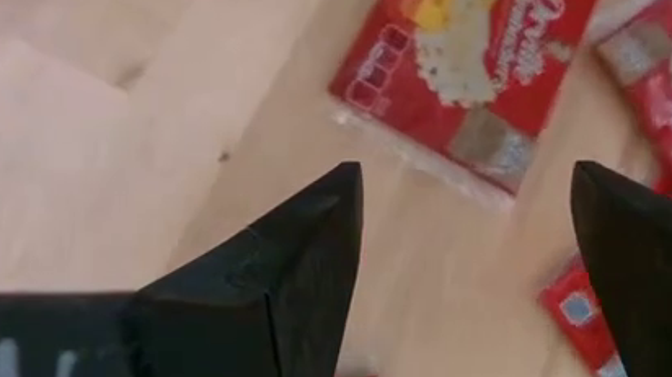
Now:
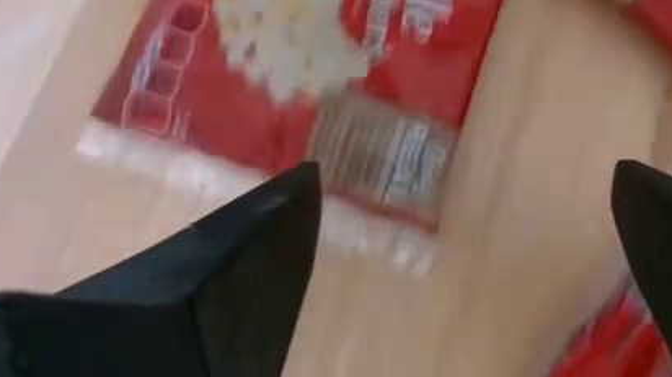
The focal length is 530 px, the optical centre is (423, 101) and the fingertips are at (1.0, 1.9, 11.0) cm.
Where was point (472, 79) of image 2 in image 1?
[544, 114]
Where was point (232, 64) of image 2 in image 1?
[421, 77]
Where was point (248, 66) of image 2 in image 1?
[430, 80]
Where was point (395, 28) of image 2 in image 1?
[510, 76]
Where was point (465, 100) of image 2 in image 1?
[539, 126]
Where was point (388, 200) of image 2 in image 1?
[493, 175]
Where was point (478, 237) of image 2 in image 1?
[529, 203]
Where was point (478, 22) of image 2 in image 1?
[552, 82]
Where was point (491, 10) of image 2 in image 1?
[560, 77]
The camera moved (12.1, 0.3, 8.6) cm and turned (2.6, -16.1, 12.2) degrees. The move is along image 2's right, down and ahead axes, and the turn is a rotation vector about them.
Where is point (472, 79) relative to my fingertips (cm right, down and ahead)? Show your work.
In image 1: (544, 114)
Lens distortion: small
With the camera's turn undone = (544, 114) rotated by (-2.6, 16.1, -12.2) degrees = (718, 95)
Shift in x = 718 - 472 = 246 px
Pixels from centre = 718 - 423 = 295 px
Depth = (focal length * move right - pixels from centre * move ahead) / shift = (530 * 12.1 - 295 * 8.6) / 246 = (6413 - 2537) / 246 = 3876 / 246 = 15.8 cm
Right of the camera = (x - centre x) * depth / focal length = (472 - 423) * 15.8 / 530 = 1.5 cm
Down from the camera = (y - centre y) * depth / focal length = (79 - 101) * 15.8 / 530 = -0.7 cm
From the fingertips = (right, down, depth) - fingertips = (1.5, -0.7, 15.8) - (1.0, 1.9, 11.0) = (0.5, -2.6, 4.8) cm
Is that point where the fingertips would close? no
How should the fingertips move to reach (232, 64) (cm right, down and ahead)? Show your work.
In image 1: (421, 77)
Lens distortion: small
With the camera's turn undone = (421, 77) rotated by (-2.6, 16.1, -12.2) degrees = (570, 85)
Shift in x = 570 - 232 = 338 px
Pixels from centre = 570 - 423 = 147 px
Depth = (focal length * move right - pixels from centre * move ahead) / shift = (530 * 12.1 - 147 * 8.6) / 338 = (6413 - 1264.2) / 338 = 5148.8 / 338 = 15.2 cm
Right of the camera = (x - centre x) * depth / focal length = (232 - 423) * 15.2 / 530 = -5.5 cm
Down from the camera = (y - centre y) * depth / focal length = (64 - 101) * 15.2 / 530 = -1.1 cm
From the fingertips = (right, down, depth) - fingertips = (-5.5, -1.1, 15.2) - (1.0, 1.9, 11.0) = (-6.5, -3.0, 4.2) cm
Is that point where the fingertips would close? no
